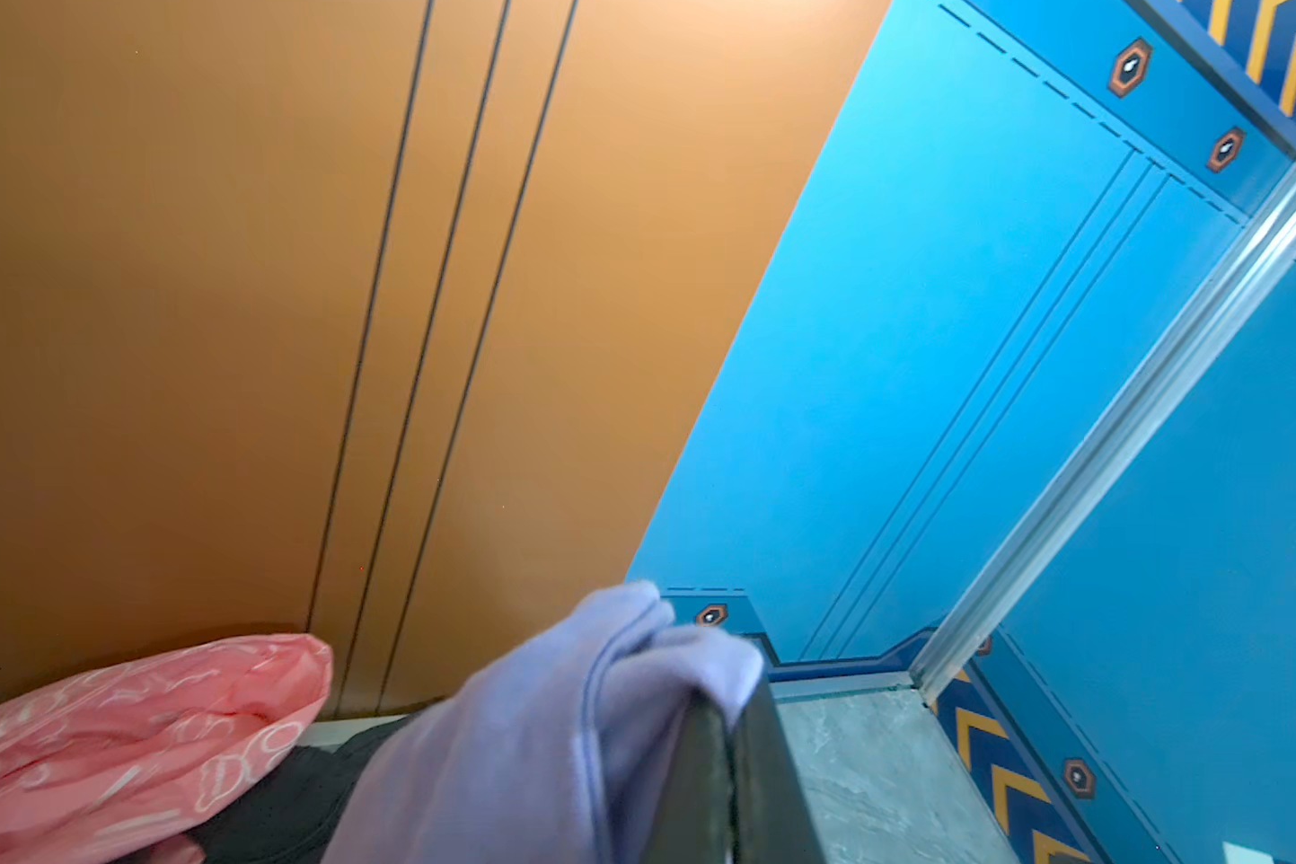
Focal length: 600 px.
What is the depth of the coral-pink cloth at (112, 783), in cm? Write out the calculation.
True size: about 12.3 cm
Edges: (71, 678), (138, 848)
Size in the image = sqrt((138 - 71)^2 + (848 - 678)^2) = 183 px
Distance from the camera = focal length * true size / size in the image = 600 * 12.3 / 183 = 40.3 cm
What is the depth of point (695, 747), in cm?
7.4
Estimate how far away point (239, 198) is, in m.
0.352
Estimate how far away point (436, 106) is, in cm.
36.3
